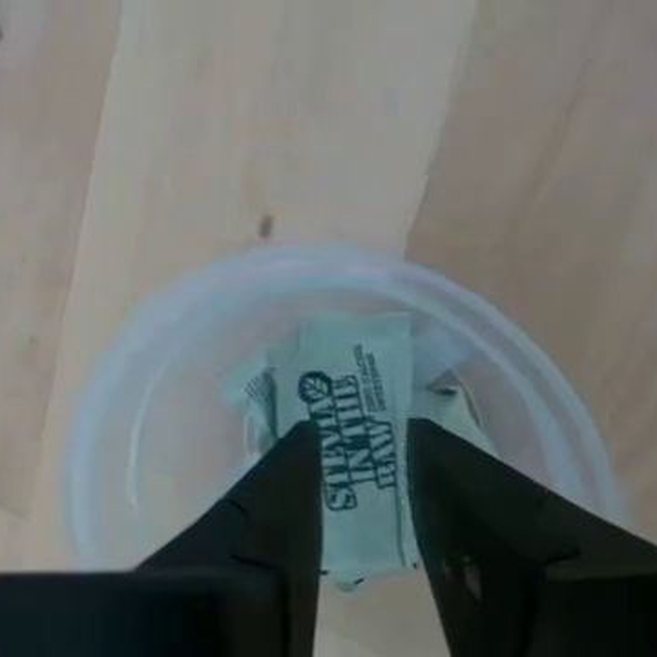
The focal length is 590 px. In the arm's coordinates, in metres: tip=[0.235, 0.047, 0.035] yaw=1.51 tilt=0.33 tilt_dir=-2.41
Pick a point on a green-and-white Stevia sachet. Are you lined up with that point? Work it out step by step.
Green-and-white Stevia sachet: pixel (358, 391)
Where the gripper would land: (375, 405)
Error right in the image ≈ -0.004 m
Error up in the image ≈ 0.003 m
Image right, in the arm's axes = (cos(yaw), sin(yaw)) = (cos(1.51), sin(1.51)) = (0.061, 0.998)
Image up, in the arm's axes = (-sin(yaw), cos(yaw)) = (-0.998, 0.061)
Move = error right * image right + error up * image up = -0.004 * (0.061, 0.998) + 0.003 * (-0.998, 0.061) = (-0.003, -0.004) m
Target = tip + move = (0.235, 0.047) + (-0.003, -0.004) = (0.232, 0.043) m
Length of the move = sqrt((-0.003)^2 + (-0.004)^2) = 0.005 m
Lined up (within 0.02 m)? 0.005 < 0.02, so yes
